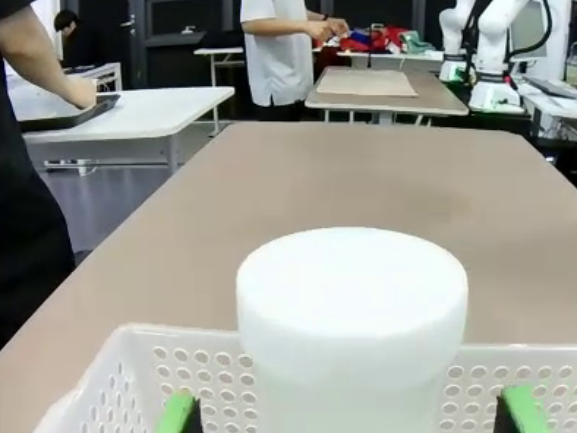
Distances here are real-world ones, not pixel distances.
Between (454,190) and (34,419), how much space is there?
1.869ft

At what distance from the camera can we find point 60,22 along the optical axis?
15.188ft

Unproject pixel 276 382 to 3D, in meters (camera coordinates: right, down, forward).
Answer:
(-0.003, 0.036, 0.111)

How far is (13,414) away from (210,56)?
461.7 cm

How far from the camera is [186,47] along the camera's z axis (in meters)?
4.787

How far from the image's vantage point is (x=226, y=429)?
279 millimetres

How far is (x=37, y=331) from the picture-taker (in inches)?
15.76

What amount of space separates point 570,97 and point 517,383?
7.381ft

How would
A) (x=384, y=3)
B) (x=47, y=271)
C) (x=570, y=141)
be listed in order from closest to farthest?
1. (x=47, y=271)
2. (x=570, y=141)
3. (x=384, y=3)

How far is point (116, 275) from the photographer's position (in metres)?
0.487

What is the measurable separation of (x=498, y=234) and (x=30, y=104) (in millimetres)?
1296

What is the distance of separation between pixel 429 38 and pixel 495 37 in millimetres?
3096

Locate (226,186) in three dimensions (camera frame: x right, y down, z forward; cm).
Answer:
(-8.5, -4.1, 71.5)

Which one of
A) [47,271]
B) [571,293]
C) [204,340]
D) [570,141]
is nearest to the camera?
[204,340]

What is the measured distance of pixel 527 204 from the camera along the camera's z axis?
2.078 feet

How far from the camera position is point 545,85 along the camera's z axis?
227.1cm

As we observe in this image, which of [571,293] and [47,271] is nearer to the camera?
[571,293]

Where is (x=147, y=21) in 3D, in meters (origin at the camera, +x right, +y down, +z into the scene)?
(-1.412, -1.915, 4.855)

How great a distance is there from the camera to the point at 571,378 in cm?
23.9

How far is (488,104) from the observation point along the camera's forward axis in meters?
1.893

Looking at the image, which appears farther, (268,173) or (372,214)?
(268,173)

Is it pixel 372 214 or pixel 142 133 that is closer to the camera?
pixel 372 214

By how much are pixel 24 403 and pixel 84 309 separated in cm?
12.4
